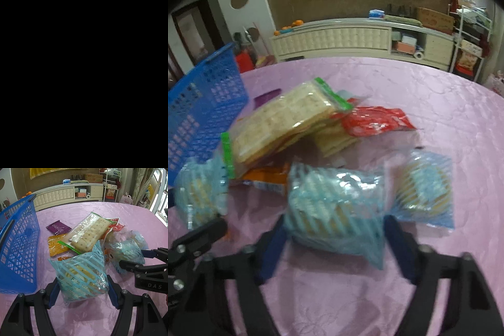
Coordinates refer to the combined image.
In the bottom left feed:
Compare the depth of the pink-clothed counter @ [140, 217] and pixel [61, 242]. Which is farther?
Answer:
The pink-clothed counter @ [140, 217]
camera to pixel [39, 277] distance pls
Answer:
~13.8 cm
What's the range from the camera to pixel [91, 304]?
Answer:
~11.3 cm
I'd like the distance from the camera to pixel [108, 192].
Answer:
~120.1 cm
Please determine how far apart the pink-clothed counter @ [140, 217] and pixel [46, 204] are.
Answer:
~145.6 cm
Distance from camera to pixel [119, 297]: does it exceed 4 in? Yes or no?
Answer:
No
